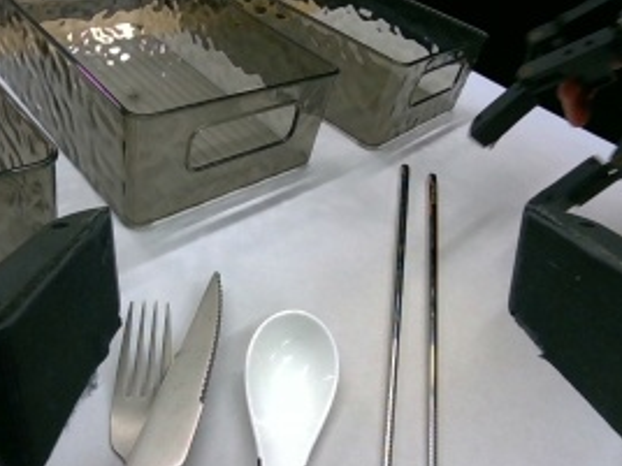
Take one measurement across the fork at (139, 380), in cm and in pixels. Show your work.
True size: about 1.8 cm
Edges: (118, 377), (159, 384)
Size in pixels = sqrt((159 - 118)^2 + (384 - 377)^2) = 42 px
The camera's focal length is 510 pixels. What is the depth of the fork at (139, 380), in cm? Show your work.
Distance from the camera = focal length * true size / size in pixels = 510 * 1.8 / 42 = 21.9 cm
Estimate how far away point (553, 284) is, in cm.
7.9
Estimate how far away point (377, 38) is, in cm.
53.3
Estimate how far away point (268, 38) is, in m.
0.368
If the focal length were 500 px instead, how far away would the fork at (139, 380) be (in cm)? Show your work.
Distance from the camera = focal length * true size / size in pixels = 500 * 1.8 / 42 = 21.4 cm
